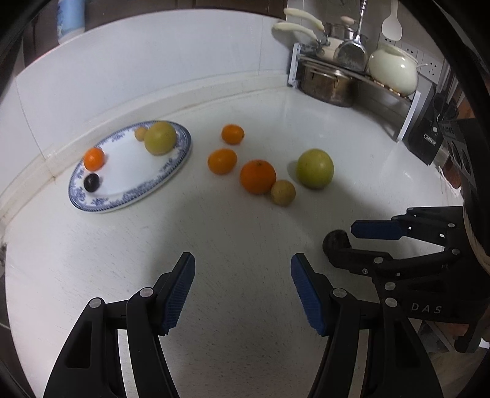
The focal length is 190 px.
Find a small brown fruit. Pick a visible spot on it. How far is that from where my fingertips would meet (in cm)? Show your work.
Where the fingertips would meet: pixel (242, 256), depth ≈ 13.1 cm
Small brown fruit: pixel (283, 192), depth ≈ 19.2 cm
Ahead = object depth - fingertip depth = 19.2 - 13.1 = 6.1 cm
Right of the fingertips ≈ 4.3 cm
Down from the fingertips ≈ -5.1 cm
Distance = sqrt(ahead^2 + right^2 + down^2) = sqrt(6.1^2 + 4.3^2 + (-5.1)^2) = 9.0 cm
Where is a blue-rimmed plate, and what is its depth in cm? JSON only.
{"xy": [129, 196], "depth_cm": 19.4}
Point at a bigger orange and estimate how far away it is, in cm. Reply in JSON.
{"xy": [258, 177], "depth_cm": 19.8}
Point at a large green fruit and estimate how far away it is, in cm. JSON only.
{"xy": [314, 168], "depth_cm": 20.3}
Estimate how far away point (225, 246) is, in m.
0.17
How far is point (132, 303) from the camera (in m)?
0.06
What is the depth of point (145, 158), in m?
0.25
